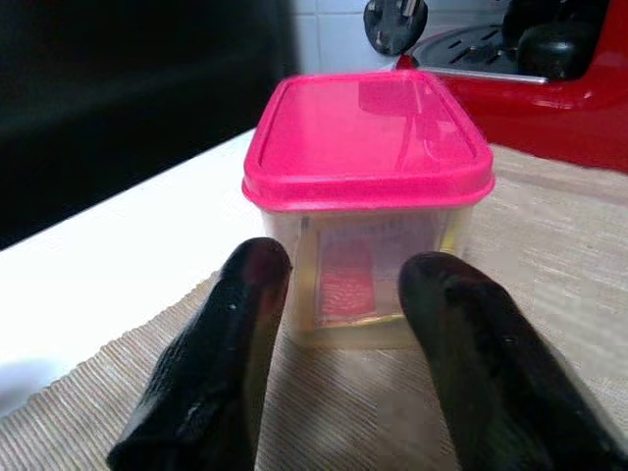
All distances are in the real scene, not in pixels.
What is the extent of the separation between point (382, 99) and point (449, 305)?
0.359ft

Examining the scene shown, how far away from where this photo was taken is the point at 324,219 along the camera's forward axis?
112 mm

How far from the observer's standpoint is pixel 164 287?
0.17 m

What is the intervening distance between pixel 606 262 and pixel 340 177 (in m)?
0.13

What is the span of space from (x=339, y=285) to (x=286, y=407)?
0.04 meters

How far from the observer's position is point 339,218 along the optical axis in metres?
0.11

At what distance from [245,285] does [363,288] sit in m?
0.06

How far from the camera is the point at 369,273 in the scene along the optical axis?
0.401 ft

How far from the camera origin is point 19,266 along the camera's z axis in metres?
0.19

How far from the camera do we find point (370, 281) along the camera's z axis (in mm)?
124

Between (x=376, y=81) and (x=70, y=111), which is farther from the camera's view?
(x=70, y=111)

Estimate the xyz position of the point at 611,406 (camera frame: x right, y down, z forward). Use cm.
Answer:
(8.4, 4.9, 10.9)

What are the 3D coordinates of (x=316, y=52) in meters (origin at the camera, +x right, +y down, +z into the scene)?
(0.010, -0.247, 0.546)

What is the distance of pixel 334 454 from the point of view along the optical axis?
0.344 feet

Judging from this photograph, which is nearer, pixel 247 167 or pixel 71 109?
pixel 247 167

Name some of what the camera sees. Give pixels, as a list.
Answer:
- pink lid (368,147)

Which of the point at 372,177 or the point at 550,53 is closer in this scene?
the point at 372,177

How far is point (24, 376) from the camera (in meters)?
0.14
